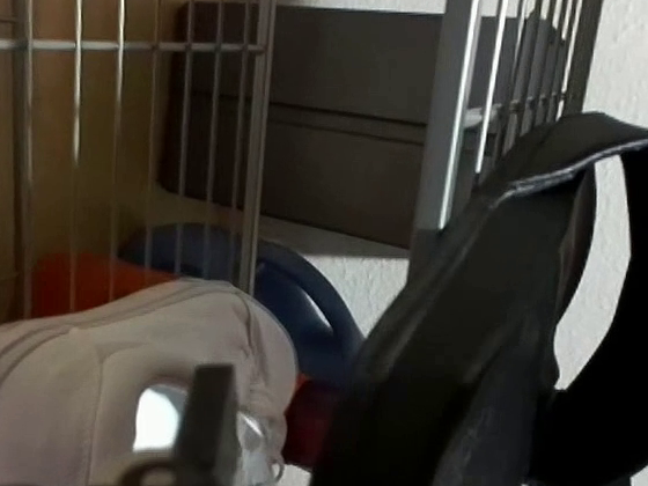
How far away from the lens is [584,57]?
490mm

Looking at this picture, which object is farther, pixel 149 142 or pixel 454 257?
pixel 149 142

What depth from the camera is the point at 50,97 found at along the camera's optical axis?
69.7 cm

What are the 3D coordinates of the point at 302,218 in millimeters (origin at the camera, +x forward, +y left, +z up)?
(826, 21, 23)

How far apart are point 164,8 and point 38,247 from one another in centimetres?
27.2

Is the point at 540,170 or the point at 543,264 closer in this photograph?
the point at 543,264

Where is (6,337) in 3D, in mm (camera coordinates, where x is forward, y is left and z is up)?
(342, 130, -39)

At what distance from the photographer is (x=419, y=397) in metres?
0.185

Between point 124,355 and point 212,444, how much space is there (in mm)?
227

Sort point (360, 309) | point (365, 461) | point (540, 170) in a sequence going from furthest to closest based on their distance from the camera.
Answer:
point (360, 309) > point (540, 170) > point (365, 461)

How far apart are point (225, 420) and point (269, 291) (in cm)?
66.9

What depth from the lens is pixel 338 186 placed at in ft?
2.637

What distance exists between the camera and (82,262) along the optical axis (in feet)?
2.461

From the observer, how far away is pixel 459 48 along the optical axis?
21.9cm

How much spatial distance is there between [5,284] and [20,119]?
5.17 inches

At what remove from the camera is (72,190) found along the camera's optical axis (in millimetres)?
731

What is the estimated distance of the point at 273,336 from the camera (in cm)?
54.2

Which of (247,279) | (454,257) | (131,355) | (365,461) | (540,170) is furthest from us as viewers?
(247,279)

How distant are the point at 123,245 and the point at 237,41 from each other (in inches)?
8.97

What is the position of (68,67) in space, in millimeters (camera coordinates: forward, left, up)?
(712, 212, 145)

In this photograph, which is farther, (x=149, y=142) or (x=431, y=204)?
(x=149, y=142)

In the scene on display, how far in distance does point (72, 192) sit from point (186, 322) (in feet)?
1.139

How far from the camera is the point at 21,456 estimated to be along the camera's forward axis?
0.310 m
